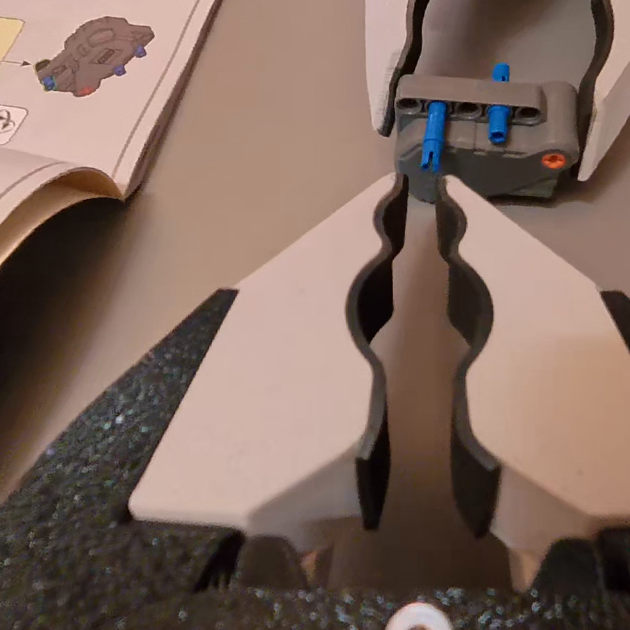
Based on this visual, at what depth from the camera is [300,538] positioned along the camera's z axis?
0.242 feet

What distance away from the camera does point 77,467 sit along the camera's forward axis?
78 millimetres

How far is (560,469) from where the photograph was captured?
67mm

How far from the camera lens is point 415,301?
16.9cm

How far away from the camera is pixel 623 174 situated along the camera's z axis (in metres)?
0.17

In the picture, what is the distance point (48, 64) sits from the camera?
0.724 ft

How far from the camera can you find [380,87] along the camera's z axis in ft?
0.51

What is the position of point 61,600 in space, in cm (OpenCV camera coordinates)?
(-2.3, 2.7, 6.6)

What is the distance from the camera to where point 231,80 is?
0.21m

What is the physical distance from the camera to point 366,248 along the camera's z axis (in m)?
0.11

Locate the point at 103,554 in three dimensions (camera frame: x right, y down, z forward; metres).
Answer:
(-0.020, 0.024, 0.069)
